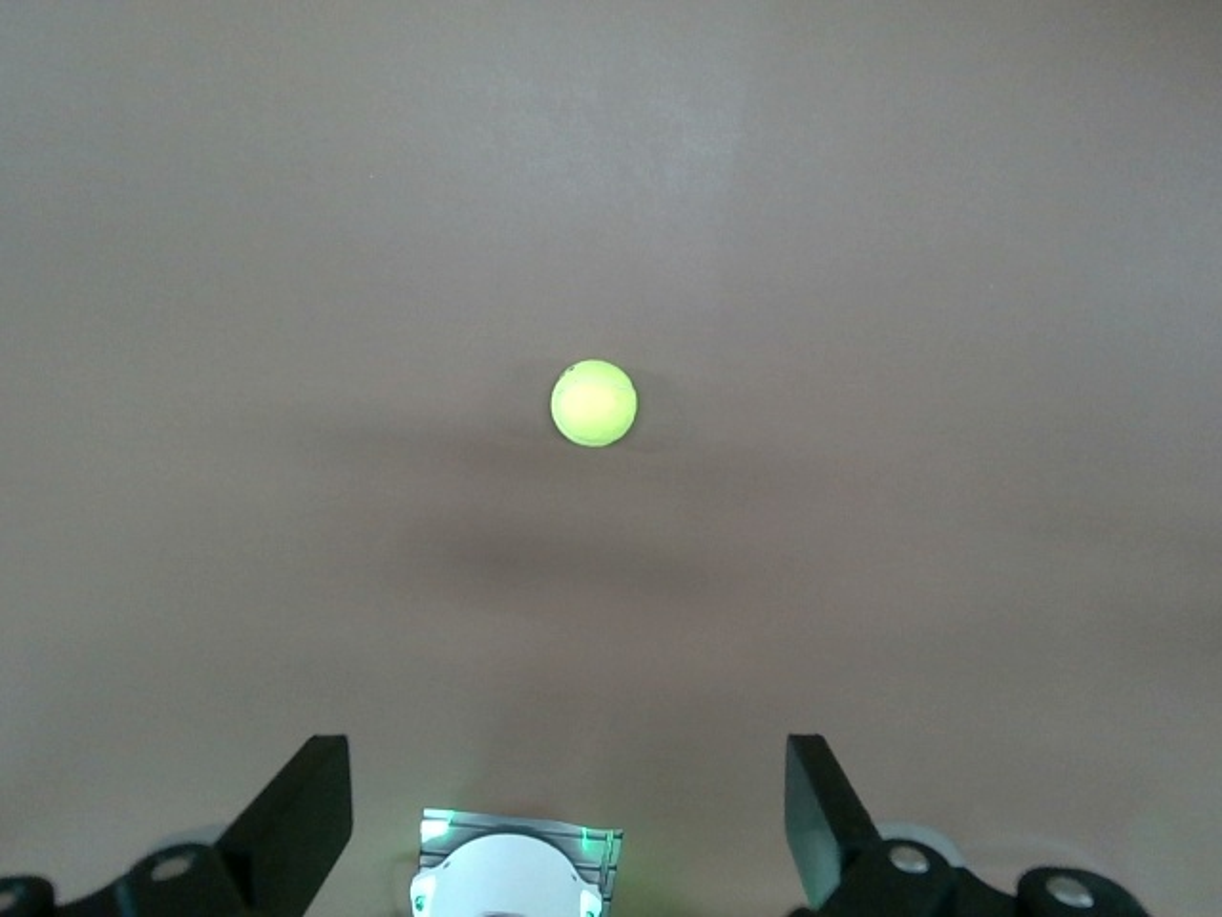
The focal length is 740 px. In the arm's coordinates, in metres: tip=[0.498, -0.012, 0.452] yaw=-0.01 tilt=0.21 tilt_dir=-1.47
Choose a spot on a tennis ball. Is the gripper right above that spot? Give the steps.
Tennis ball: pixel (592, 396)
Spot straight below the gripper: (589, 389)
Error right in the image ~ 0.002 m
Error up in the image ~ -0.005 m
Image right, in the arm's axes = (cos(yaw), sin(yaw)) = (cos(-0.01), sin(-0.01)) = (1.000, -0.010)
Image up, in the arm's axes = (-sin(yaw), cos(yaw)) = (0.010, 1.000)
Move = error right * image right + error up * image up = 0.002 * (1.000, -0.010) + (-0.005) * (0.010, 1.000) = (0.002, -0.005) m
Target = tip + move = (0.498, -0.012) + (0.002, -0.005) = (0.500, -0.017) m
Distance to move = sqrt(0.002**2 + (-0.005)**2) = 0.005 m
Lined up (within 0.02 m)? 0.005 < 0.02, so yes
